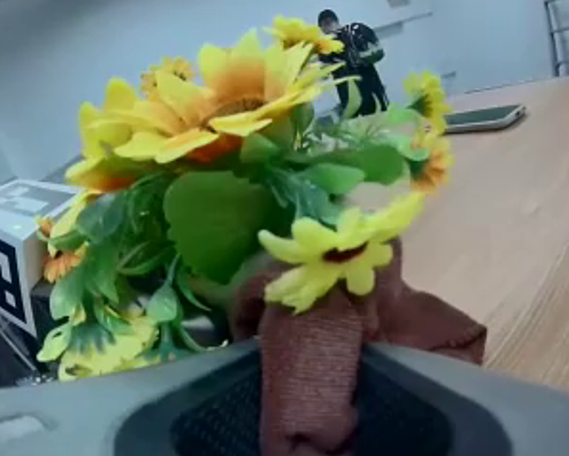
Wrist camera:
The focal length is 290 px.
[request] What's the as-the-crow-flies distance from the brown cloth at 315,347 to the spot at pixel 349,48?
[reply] 2773 millimeters.
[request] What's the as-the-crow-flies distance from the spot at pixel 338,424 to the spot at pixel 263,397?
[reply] 24 millimeters.
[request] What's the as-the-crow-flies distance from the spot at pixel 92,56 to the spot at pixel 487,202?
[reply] 3442 millimeters.
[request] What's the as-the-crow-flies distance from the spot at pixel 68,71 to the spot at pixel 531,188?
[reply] 3540 millimeters.
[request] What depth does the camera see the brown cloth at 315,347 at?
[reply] 80 millimeters.
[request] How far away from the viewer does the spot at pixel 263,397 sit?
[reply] 84 millimeters.
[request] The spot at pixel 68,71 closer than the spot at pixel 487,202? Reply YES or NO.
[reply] NO.
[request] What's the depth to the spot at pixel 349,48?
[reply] 2249 millimeters.
